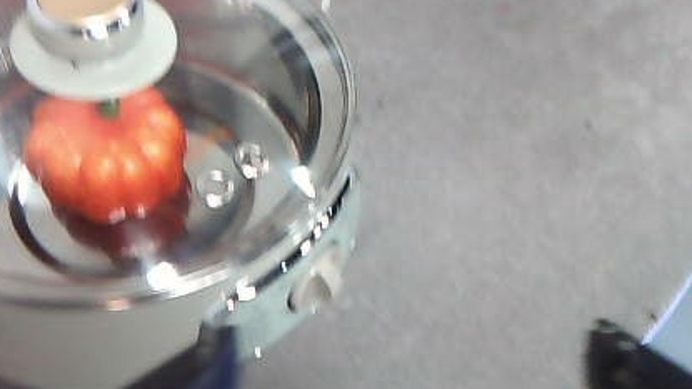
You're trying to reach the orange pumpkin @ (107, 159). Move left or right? It's left for the orange pumpkin @ (107, 159).
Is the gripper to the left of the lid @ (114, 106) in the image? no
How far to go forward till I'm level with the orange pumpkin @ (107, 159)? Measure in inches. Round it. Close to 10in.
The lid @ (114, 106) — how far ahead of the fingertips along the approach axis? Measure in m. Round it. That'd be 0.25m.
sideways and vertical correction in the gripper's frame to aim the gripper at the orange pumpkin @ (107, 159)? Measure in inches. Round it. You'd move 6in to the left and 2in down.
